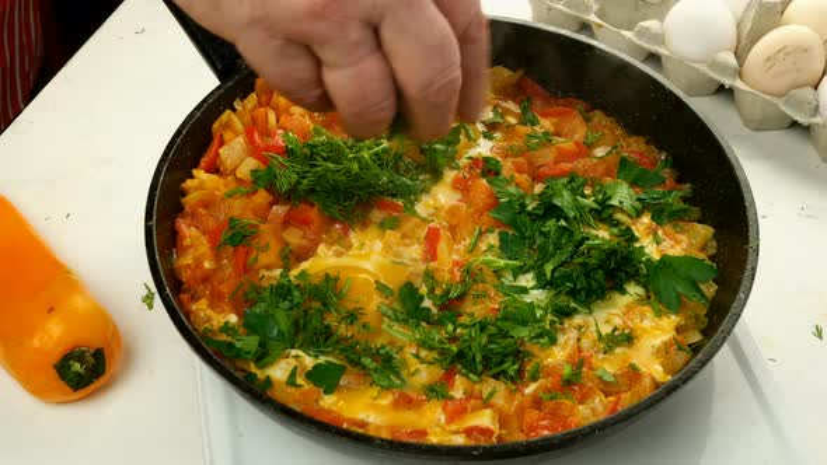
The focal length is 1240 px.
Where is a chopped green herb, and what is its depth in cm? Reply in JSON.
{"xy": [352, 171], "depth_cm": 56.1}
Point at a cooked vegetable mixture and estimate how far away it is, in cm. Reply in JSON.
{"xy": [445, 265], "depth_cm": 54.4}
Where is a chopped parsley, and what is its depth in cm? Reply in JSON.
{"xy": [680, 279], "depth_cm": 52.6}
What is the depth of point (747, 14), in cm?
64.2
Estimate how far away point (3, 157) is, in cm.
65.5
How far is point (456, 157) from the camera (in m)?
0.594
